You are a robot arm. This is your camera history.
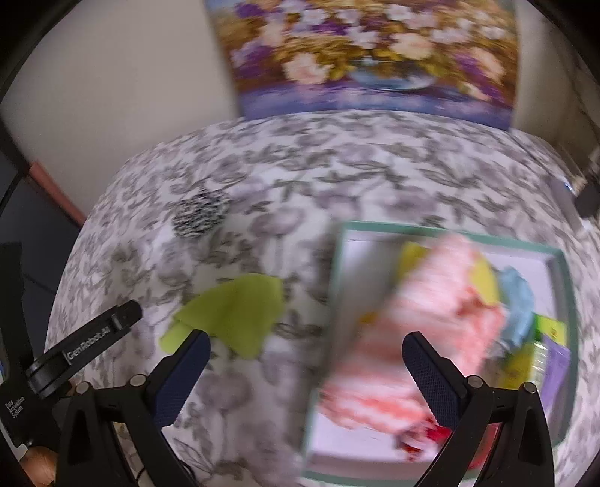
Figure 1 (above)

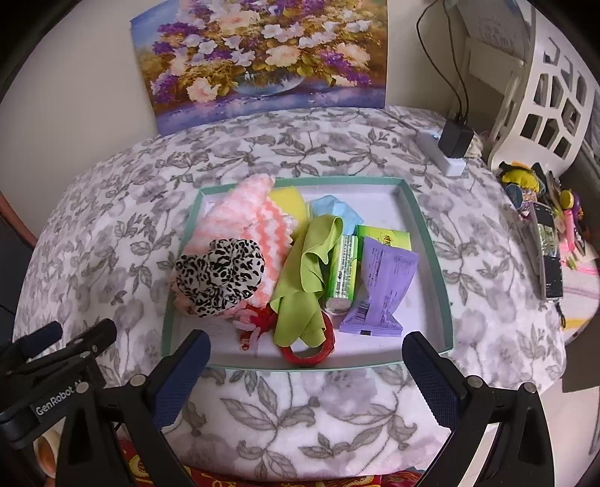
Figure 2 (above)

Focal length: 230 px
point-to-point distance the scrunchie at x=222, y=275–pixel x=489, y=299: 12.1 in
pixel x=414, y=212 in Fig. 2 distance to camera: 10.5 in
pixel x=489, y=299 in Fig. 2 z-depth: 8.8 in
